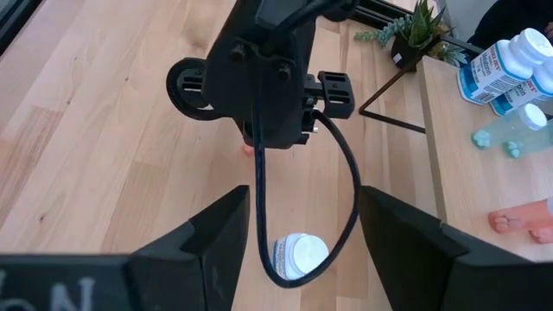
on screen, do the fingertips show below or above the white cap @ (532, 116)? In the shot, the fingertips are below the white cap @ (532, 116).
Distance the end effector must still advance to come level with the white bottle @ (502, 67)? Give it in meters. About 0.225 m, forward only.
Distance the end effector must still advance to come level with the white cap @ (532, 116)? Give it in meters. About 0.172 m, forward only.
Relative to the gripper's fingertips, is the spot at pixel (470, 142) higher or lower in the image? The spot at pixel (470, 142) is higher in the image.
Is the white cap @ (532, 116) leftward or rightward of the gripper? Right, no doubt.
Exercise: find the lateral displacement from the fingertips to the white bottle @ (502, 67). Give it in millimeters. Around 243 mm right.
